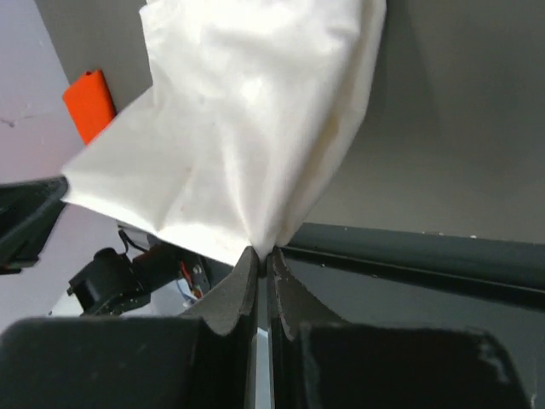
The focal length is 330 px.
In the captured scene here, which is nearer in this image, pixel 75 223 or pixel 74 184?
pixel 74 184

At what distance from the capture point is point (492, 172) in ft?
0.578

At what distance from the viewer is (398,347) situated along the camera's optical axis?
1.26 inches

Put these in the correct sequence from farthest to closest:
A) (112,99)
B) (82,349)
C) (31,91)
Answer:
1. (31,91)
2. (112,99)
3. (82,349)

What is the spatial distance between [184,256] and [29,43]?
566 mm

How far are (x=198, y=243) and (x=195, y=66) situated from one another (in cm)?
12.2

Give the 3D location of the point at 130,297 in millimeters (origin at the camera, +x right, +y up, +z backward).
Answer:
(-199, -127, -466)

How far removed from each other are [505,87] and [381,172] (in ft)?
0.276

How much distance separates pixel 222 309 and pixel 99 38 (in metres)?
0.510

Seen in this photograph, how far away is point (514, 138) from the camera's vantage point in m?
0.163

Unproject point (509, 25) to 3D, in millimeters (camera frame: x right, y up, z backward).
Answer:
(107, 82, -149)

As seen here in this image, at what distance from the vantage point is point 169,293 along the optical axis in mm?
649

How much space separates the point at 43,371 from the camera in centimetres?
3.0

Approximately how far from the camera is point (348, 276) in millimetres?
281

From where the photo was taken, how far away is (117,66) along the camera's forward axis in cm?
44.9

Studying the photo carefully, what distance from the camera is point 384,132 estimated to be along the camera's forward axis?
212 mm

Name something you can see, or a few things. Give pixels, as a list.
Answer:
- cloth (247, 136)

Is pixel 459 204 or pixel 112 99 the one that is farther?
pixel 112 99
